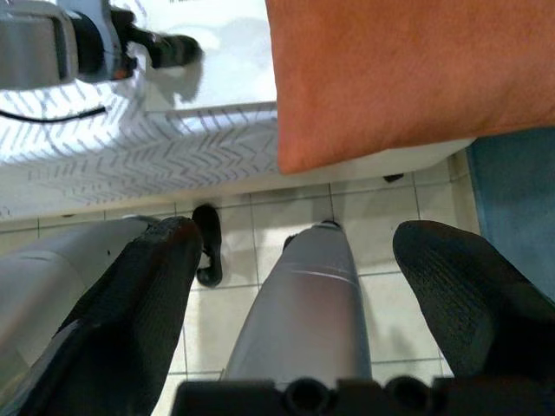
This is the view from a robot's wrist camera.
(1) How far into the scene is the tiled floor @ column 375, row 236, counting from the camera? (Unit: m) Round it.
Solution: 0.75 metres
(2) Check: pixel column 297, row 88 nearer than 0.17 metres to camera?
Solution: no
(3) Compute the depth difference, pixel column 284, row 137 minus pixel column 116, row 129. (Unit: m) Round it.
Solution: -0.10 metres
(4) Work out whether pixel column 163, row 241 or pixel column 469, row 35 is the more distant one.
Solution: pixel column 469, row 35
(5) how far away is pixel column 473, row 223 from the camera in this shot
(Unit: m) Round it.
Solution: 0.68 metres
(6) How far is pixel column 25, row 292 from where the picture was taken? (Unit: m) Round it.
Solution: 0.25 metres
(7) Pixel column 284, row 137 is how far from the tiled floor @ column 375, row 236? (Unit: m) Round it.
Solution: 0.52 metres
